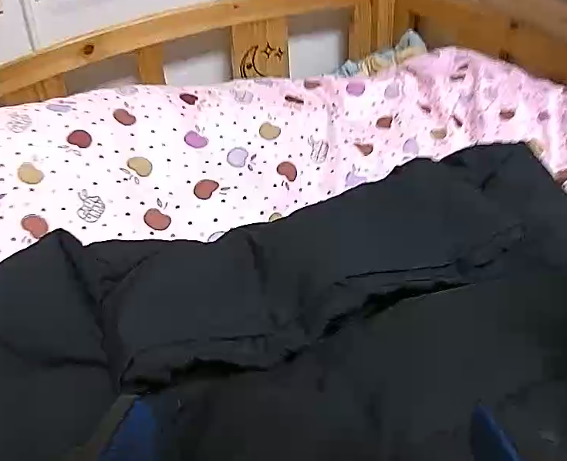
Query: From where this photo was taken, how far away is the dark garment at <321, 357>?
[A] 140.2 cm
[B] 21.1 cm
[C] 39.7 cm
[D] 74.6 cm
Result: B
Query: is point <421, 266> behind point <279, 214> depth-wise
[A] No
[B] Yes
Result: A
Query: Estimate depth: point <541, 182>.
[A] 14.1 cm
[B] 32.4 cm
[C] 21.4 cm
Result: B
Query: Where along the depth axis is point <544, 376>, counting from the camera?
[A] 10.1 cm
[B] 74.7 cm
[C] 19.6 cm
[D] 38.3 cm
Result: C
Query: Tell me the distance from the viewpoint to point <5, 345>.
[A] 37.3 cm
[B] 20.5 cm
[C] 11.3 cm
[D] 6.2 cm
Result: B
Query: Range to point <361, 394>?
[A] 77.7 cm
[B] 38.4 cm
[C] 9.4 cm
[D] 19.0 cm
Result: D
